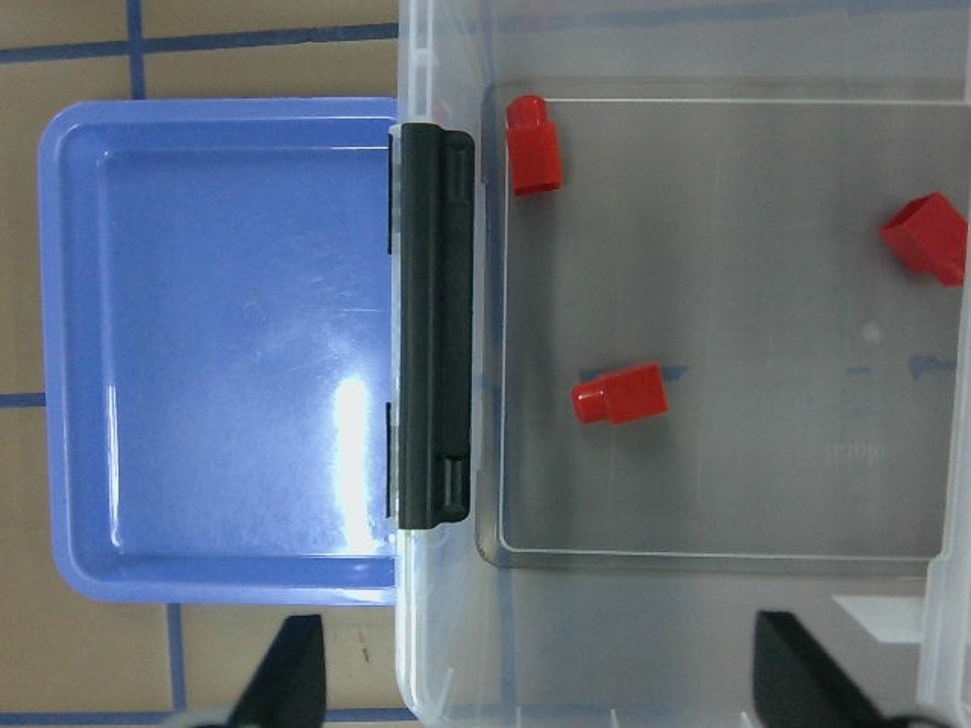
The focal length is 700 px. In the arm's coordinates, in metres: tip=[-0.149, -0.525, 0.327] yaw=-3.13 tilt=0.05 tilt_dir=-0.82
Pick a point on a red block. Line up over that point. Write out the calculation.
Red block: pixel (625, 395)
Going straight down, the gripper lands at: (525, 419)
Error right in the picture ~ 0.063 m
Error up in the picture ~ 0.020 m
Picture right, in the arm's axes = (cos(yaw), sin(yaw)) = (cos(-3.13), sin(-3.13)) = (-1.000, -0.012)
Picture up, in the arm's axes = (-sin(yaw), cos(yaw)) = (0.012, -1.000)
Move = error right * picture right + error up * picture up = 0.063 * (-1.000, -0.012) + 0.020 * (0.012, -1.000) = (-0.063, -0.021) m
New position = tip + move = (-0.149, -0.525) + (-0.063, -0.021) = (-0.212, -0.546) m
Length of the move = sqrt((-0.063)**2 + (-0.021)**2) = 0.066 m
Already lined up (within 0.02 m)? 0.066 >= 0.02, so no
